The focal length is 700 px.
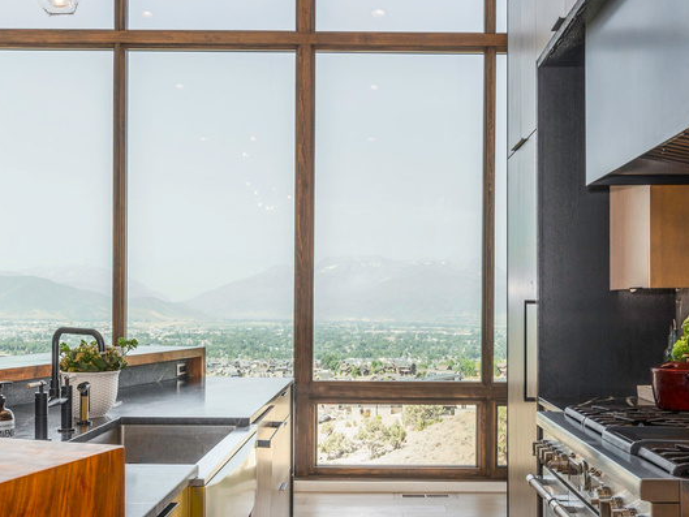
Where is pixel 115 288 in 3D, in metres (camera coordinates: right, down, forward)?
(-1.44, 0.20, 4.48)

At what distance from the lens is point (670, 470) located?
4.68 feet

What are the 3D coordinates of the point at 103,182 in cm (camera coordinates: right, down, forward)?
(-151, -47, 453)

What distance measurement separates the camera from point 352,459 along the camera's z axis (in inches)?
171

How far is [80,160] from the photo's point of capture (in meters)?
4.54

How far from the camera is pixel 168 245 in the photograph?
452 centimetres

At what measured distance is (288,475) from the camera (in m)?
3.27

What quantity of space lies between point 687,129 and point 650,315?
1.24 m

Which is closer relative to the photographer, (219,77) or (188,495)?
(188,495)

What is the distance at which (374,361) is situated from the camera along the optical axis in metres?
4.42

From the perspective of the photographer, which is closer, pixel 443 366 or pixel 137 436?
pixel 137 436

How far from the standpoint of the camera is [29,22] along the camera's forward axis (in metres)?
4.54

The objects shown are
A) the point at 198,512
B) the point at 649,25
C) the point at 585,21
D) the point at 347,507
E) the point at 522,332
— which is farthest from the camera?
the point at 347,507

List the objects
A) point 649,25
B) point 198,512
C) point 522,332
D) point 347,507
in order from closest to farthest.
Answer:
point 198,512 < point 649,25 < point 522,332 < point 347,507

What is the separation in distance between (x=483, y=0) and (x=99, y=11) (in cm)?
240

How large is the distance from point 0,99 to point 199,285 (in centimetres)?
169

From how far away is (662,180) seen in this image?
95.3 inches

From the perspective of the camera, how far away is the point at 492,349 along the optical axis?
14.3ft

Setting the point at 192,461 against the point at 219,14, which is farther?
the point at 219,14

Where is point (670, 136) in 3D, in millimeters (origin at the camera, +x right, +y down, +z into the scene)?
(818, -304, 1752)

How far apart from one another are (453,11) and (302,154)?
1.30 m

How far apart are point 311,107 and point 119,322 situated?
1817 mm

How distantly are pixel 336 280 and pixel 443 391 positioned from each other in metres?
0.97
